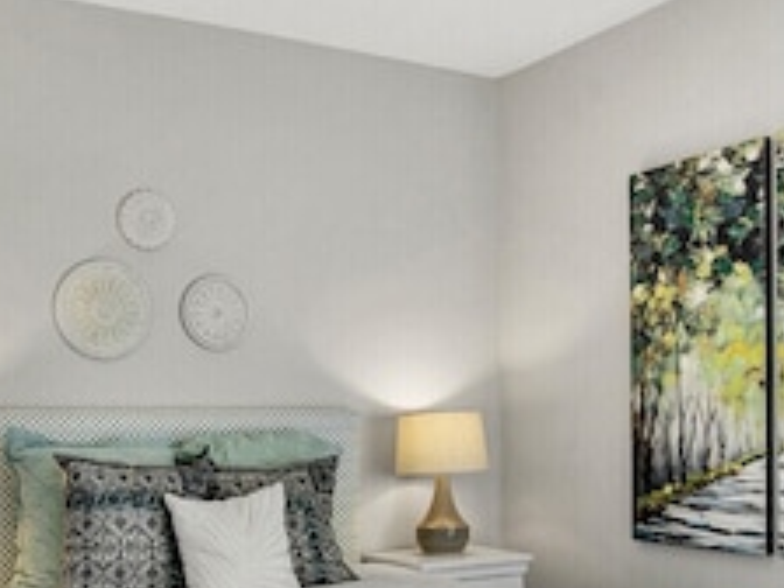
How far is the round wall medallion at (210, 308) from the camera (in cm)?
419.1
